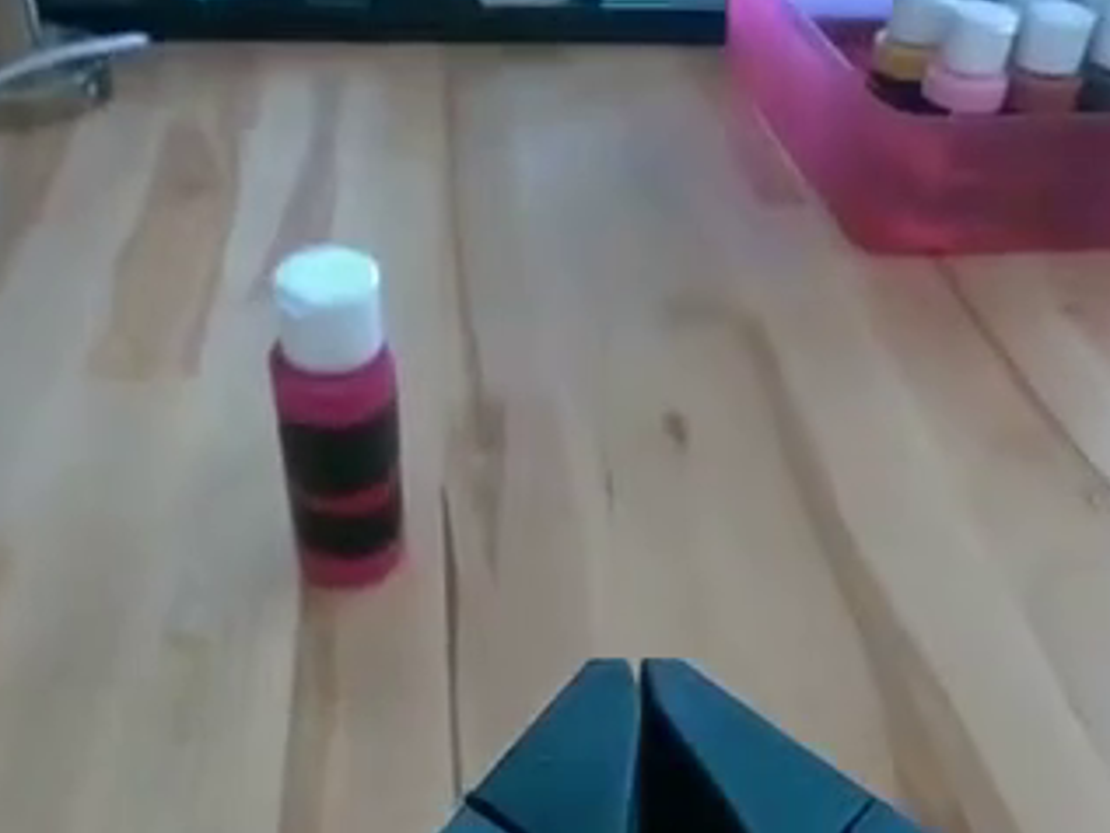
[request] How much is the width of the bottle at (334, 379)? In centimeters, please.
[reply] 3.1cm
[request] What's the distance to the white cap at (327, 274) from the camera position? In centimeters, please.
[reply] 28.8cm
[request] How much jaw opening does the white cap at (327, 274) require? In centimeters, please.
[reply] 2.5cm
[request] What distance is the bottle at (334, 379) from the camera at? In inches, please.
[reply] 11.5in
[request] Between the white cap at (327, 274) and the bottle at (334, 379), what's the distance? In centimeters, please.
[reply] 2.6cm
